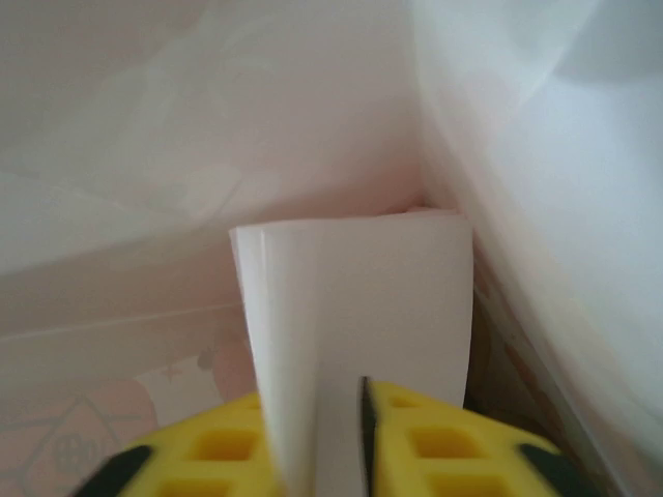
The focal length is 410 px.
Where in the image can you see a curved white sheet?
[353, 300]

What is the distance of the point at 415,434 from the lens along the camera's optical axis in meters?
0.07

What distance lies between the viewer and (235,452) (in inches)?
2.79

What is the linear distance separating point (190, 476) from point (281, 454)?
17mm

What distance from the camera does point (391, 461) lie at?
0.197 feet

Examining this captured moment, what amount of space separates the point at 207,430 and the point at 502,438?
1.93 inches

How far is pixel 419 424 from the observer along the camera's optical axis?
0.07 meters

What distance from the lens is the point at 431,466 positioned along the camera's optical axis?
2.28 inches

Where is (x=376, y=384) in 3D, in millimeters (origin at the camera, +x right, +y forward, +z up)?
(10, 85, -28)

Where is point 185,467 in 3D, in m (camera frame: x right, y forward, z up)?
(-0.020, 0.059, -0.032)

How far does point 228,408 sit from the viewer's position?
3.01 inches

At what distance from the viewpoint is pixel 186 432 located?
0.07 m

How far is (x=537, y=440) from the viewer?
6.4cm
